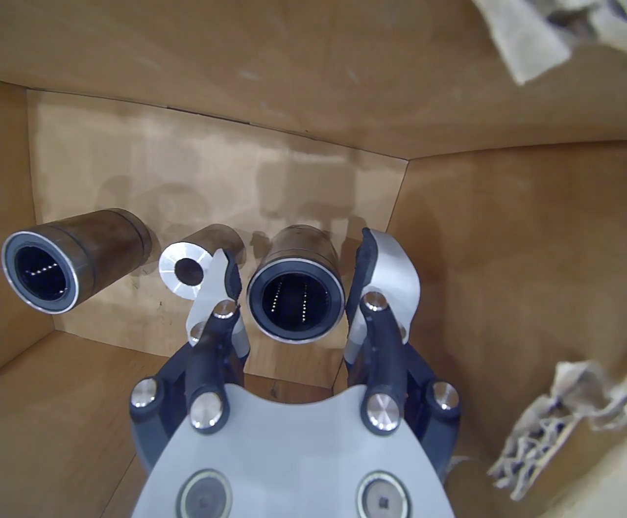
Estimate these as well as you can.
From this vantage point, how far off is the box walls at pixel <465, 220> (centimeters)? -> Roughly 9.3 cm from the viewpoint.
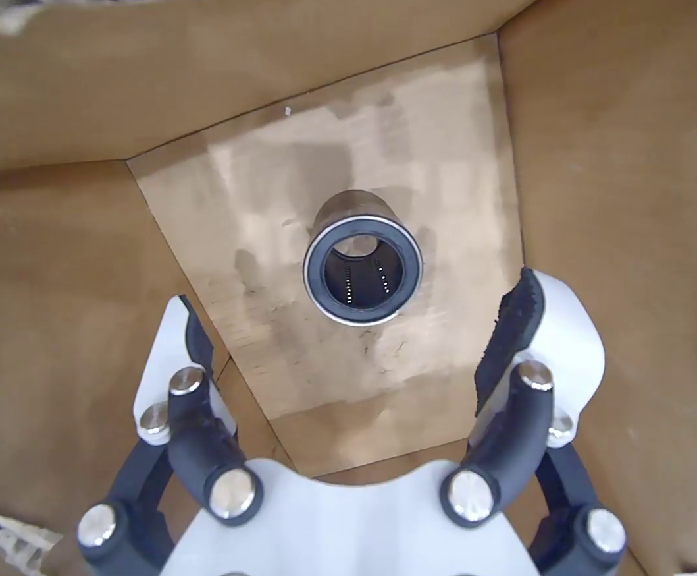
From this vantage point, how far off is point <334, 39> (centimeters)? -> Roughly 9.9 cm from the viewpoint.
